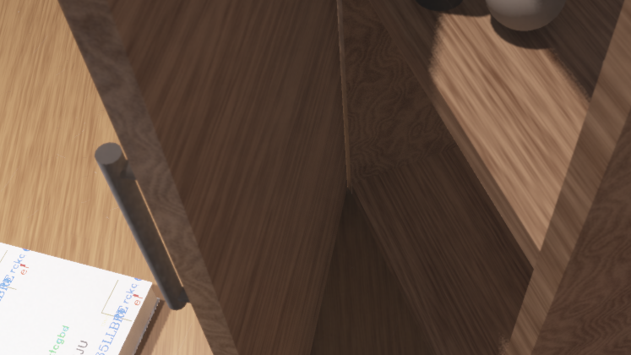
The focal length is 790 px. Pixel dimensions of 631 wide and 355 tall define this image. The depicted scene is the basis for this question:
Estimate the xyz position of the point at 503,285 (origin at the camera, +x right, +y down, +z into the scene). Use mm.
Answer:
(151, 87, 634)

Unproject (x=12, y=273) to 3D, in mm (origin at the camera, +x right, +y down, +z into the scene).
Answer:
(-247, 78, 656)

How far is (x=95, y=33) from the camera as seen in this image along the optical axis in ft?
0.699

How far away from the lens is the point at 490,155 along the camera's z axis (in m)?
0.376

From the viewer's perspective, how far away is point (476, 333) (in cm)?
61.3

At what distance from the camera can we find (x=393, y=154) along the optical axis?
2.253ft

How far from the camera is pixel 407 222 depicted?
0.673 metres

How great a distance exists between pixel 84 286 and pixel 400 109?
0.291 meters

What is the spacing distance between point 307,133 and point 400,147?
0.205m

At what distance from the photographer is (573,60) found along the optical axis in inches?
16.04

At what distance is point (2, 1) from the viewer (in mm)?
888

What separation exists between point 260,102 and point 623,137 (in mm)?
171

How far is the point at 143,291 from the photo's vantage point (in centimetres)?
63.9

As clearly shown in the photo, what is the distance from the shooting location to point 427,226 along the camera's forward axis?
0.670 metres

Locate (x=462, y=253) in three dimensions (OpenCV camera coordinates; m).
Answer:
(0.121, 0.063, 0.653)
